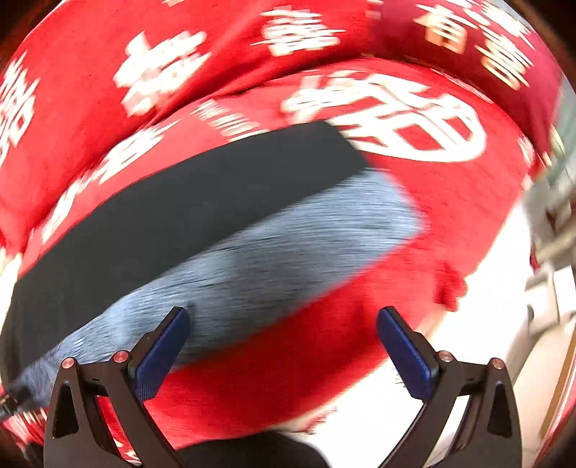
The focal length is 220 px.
What's the camera depth reading for the spot at pixel <250, 360>?
Options: 5 cm | 3 cm | 11 cm
11 cm
Give me the depth of the spot at pixel <449, 234>.
Options: 15 cm | 25 cm
15 cm
How far is the spot at pixel <441, 128> from where the picture was taken?
Options: 29 cm | 20 cm
20 cm
Which one is less deep in the scene, the spot at pixel <296, 401> or the spot at pixel <379, 116>?
Options: the spot at pixel <296, 401> | the spot at pixel <379, 116>
the spot at pixel <296, 401>
